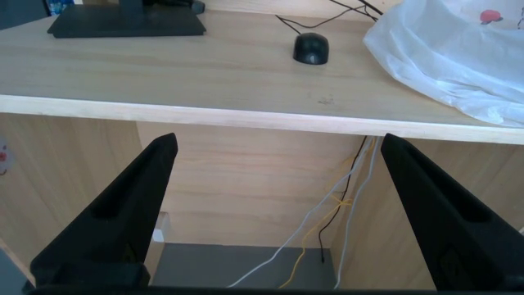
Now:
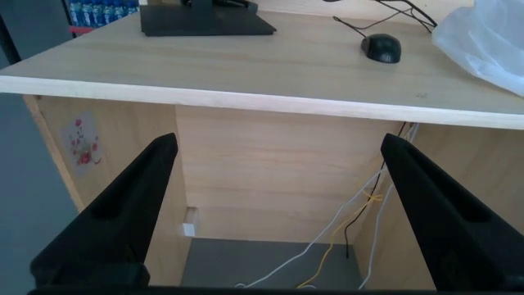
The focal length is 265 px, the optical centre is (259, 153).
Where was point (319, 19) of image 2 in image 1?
[265, 18]
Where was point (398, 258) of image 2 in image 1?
[366, 264]
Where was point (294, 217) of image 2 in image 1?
[266, 221]
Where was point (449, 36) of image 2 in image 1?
[380, 35]
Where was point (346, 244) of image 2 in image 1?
[321, 248]
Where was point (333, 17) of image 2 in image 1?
[282, 16]
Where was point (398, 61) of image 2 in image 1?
[325, 62]
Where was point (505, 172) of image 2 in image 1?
[456, 178]
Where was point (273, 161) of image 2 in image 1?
[238, 164]
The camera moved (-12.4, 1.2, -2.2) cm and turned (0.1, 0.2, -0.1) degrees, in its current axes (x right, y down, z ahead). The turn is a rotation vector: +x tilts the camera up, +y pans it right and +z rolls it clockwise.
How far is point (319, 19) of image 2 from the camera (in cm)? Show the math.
Match in image 1: (265, 18)
Lens distortion: small
Corrected for the turn = (265, 18) rotated by (-0.1, -0.2, 0.1) degrees = (264, 19)
Shift in x = 264 − 319 = -55 px
Pixels from centre = 264 − 259 = 5 px
Depth = (focal length × move right − pixels from centre × move ahead) ÷ shift = (265 × (-12.4) − 5 × (-2.2)) ÷ (-55) = (-3286 − (-11)) ÷ (-55) = -3275 ÷ (-55) = 59.5 cm
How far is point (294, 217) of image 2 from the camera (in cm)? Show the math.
Match in image 1: (266, 221)
Lens distortion: small
Corrected for the turn = (266, 221) rotated by (-0.1, -0.2, 0.1) degrees = (265, 221)
Shift in x = 265 − 294 = -29 px
Pixels from centre = 265 − 259 = 6 px
Depth = (focal length × move right − pixels from centre × move ahead) ÷ shift = (265 × (-12.4) − 6 × (-2.2)) ÷ (-29) = (-3286 − (-13.2)) ÷ (-29) = -3272.8 ÷ (-29) = 112.9 cm
